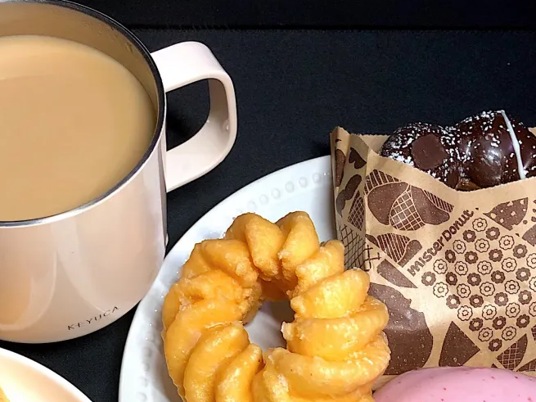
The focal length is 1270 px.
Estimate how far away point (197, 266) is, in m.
0.39
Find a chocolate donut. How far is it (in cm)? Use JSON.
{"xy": [474, 151], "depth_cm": 41.4}
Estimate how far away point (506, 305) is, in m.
0.40
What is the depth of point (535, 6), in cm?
51.7
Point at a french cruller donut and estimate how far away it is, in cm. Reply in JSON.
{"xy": [288, 377], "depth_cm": 36.3}
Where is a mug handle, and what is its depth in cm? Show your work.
Position in the image: (218, 120)
Endpoints: (193, 42), (203, 174)
Apparent span = sqrt((203 - 193)^2 + (174 - 42)^2) = 132 px
Real span: about 4.2 cm
Distance = focal length * real span / apparent span = 1270 * 4.2 / 132 = 40.4 cm
